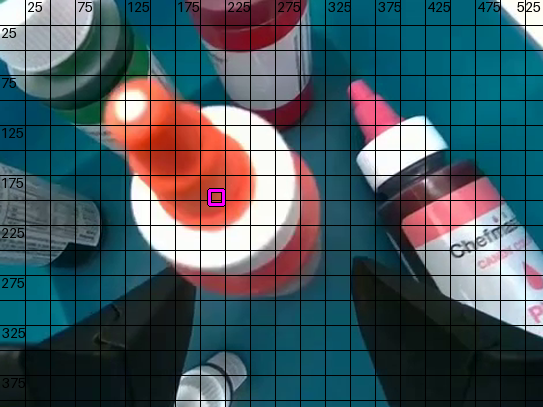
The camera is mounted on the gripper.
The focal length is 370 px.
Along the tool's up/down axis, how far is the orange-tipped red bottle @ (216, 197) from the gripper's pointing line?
up 3.9 centimetres
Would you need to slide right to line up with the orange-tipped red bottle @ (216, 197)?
no
